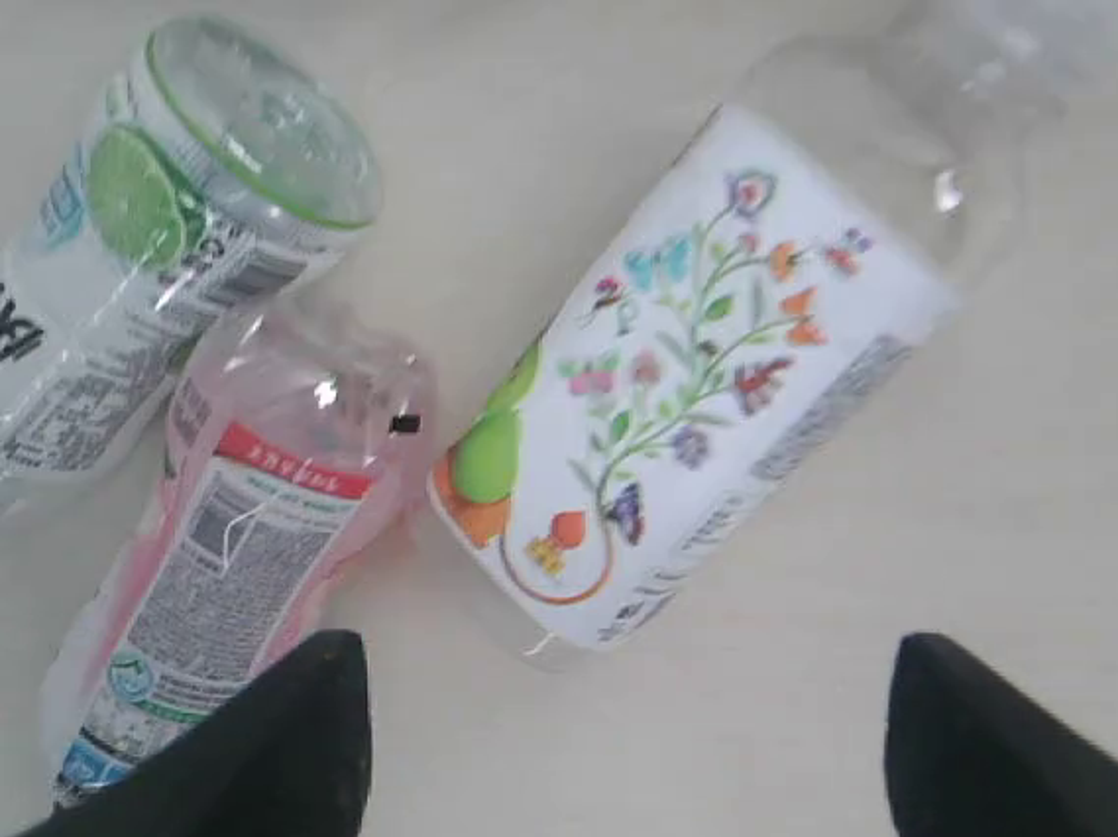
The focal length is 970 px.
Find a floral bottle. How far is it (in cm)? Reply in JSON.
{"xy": [814, 234], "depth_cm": 17.8}
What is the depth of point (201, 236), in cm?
23.9
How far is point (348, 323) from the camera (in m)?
0.272
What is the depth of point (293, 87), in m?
0.274
